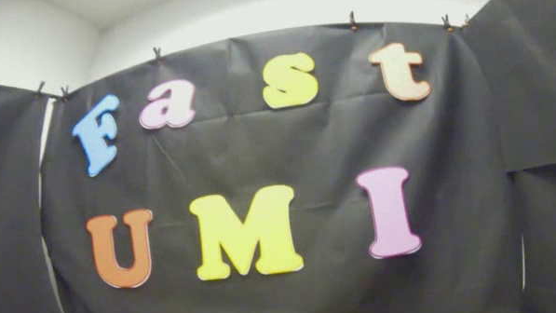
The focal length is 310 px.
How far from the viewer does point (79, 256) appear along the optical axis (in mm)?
946

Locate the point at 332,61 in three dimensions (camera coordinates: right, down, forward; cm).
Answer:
(18.5, -41.8, 106.4)

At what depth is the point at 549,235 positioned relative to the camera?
573 mm

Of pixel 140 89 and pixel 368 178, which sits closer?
pixel 368 178

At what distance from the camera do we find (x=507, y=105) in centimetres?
79.8

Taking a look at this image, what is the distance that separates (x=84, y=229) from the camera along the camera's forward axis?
99.8 centimetres

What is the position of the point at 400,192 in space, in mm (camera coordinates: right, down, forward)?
(372, 114, 846)

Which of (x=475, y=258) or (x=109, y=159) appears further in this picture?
(x=109, y=159)

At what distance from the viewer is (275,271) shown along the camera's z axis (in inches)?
33.32

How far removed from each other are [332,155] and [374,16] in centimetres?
77.2

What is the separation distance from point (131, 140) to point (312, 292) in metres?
0.91

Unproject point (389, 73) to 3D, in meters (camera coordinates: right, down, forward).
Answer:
(0.381, -0.365, 1.001)

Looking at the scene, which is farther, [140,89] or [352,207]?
[140,89]

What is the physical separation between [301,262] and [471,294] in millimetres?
573

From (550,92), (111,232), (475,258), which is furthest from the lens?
(111,232)

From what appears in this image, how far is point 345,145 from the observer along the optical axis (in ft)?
3.04

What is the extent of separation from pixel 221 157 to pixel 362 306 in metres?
0.71

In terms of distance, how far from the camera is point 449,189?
2.714 feet

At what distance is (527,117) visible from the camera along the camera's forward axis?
69.4 cm

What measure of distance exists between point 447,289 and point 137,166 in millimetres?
1179

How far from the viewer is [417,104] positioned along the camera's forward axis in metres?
0.94

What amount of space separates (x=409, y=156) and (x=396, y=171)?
74mm

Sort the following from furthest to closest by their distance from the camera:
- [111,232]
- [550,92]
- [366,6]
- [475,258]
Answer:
1. [366,6]
2. [111,232]
3. [475,258]
4. [550,92]
